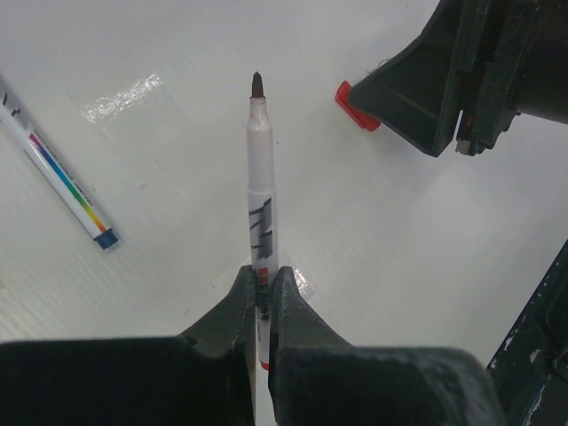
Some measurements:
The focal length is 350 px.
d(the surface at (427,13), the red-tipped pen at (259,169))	29.0 centimeters
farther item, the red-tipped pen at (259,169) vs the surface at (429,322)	The surface at (429,322)
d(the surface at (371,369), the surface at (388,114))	21.6 centimeters
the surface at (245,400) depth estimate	6.6 centimeters
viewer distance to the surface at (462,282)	29.7 centimeters
